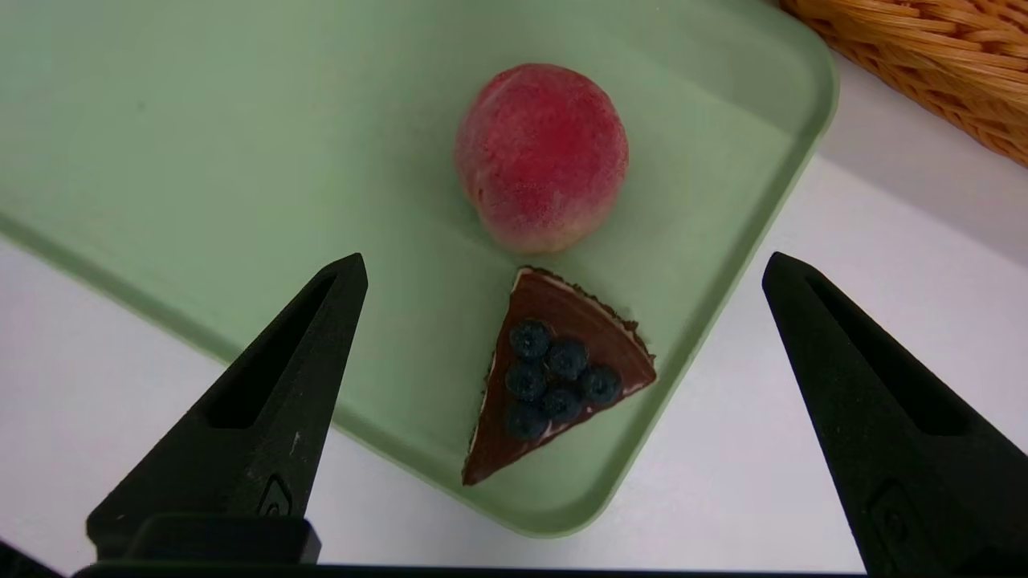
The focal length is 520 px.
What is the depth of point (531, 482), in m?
0.255
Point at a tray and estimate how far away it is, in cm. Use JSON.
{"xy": [160, 120], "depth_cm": 25.2}
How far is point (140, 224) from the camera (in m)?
0.255
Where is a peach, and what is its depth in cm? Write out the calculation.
Pixel: (543, 156)
Edge pixels: (495, 75), (589, 232)
Apparent size = √((589 - 495)² + (232 - 75)²) = 183 px
Actual size ≈ 6.8 cm
Distance from the camera = focal length · actual size / apparent size = 520 · 6.8 / 183 = 19.3 cm
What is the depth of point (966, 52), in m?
0.162
